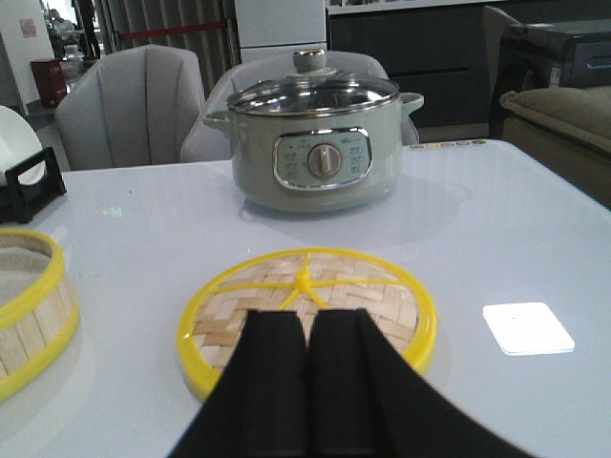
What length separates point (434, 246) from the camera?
534 millimetres

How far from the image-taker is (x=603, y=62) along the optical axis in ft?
5.259

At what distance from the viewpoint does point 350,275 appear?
1.404 feet

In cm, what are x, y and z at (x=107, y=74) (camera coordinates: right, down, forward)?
(-61.7, -45.4, 150.0)

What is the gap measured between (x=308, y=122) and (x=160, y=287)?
0.251 m

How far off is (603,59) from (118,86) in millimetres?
1609

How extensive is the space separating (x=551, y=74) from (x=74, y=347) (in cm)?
180.0

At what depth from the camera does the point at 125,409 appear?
1.147ft

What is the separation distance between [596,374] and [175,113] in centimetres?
134.5

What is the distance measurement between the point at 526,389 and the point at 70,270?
0.481 meters

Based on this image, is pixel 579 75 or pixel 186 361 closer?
pixel 186 361

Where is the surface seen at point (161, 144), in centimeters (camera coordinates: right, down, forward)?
(-45.3, -23.7, 152.1)

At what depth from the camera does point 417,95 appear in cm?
66.3

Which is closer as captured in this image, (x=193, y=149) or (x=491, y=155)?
(x=491, y=155)

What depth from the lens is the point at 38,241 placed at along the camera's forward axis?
1.574ft

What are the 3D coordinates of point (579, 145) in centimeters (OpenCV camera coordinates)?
(73.6, -19.3, 125.8)

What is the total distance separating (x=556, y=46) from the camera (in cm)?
169.1

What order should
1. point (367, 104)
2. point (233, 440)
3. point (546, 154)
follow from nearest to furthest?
point (233, 440) < point (367, 104) < point (546, 154)

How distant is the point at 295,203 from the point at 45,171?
16.61 inches

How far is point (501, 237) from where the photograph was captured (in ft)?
1.781

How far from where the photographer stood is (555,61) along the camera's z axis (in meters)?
1.688

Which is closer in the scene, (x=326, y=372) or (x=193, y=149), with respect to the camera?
(x=326, y=372)

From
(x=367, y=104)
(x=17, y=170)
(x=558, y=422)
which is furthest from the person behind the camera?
(x=17, y=170)
